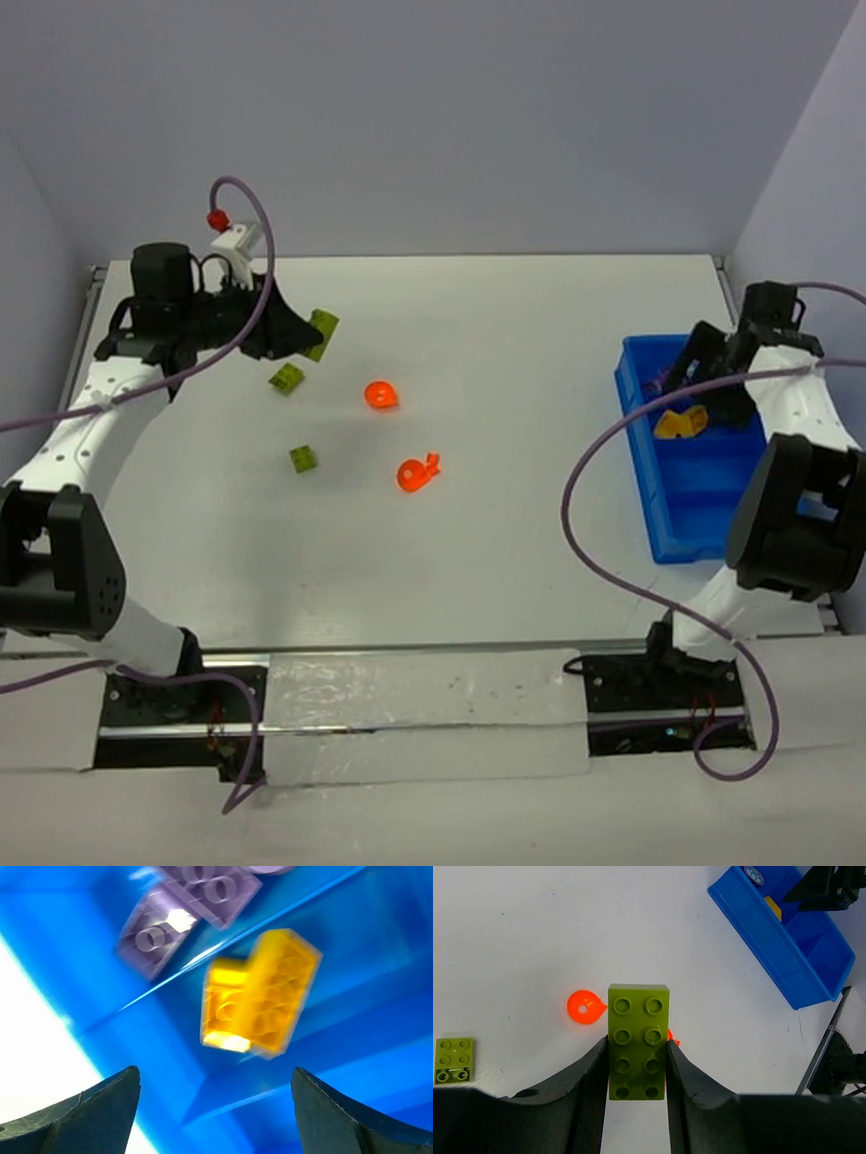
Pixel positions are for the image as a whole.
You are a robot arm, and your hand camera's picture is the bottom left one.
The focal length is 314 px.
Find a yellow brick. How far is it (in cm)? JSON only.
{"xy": [261, 994], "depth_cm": 17.7}
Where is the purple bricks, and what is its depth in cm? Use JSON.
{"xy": [191, 894], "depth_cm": 18.0}
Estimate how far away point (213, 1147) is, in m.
0.223
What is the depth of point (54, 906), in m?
0.179
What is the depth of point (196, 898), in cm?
18.0
